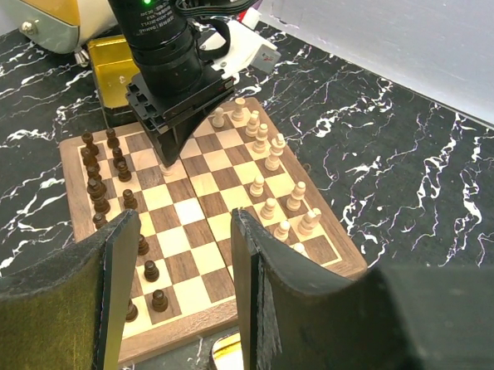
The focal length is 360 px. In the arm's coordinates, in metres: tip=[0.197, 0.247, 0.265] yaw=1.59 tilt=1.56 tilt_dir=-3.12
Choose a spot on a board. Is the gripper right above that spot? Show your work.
Board: pixel (187, 199)
Where the gripper would land: (191, 359)
Error right in the picture: about -0.006 m
Error up in the picture: about 0.165 m
Picture right, in the arm's axes = (cos(yaw), sin(yaw)) = (cos(1.59), sin(1.59)) = (-0.019, 1.000)
Picture up, in the arm's axes = (-sin(yaw), cos(yaw)) = (-1.000, -0.019)
Move = error right * picture right + error up * picture up = -0.006 * (-0.019, 1.000) + 0.165 * (-1.000, -0.019) = (-0.165, -0.009) m
Target = tip + move = (0.197, 0.247) + (-0.165, -0.009) = (0.032, 0.238) m
Distance to move = sqrt((-0.165)^2 + (-0.009)^2) = 0.165 m
Lined up (within 0.02 m)? 0.165 >= 0.02, so no
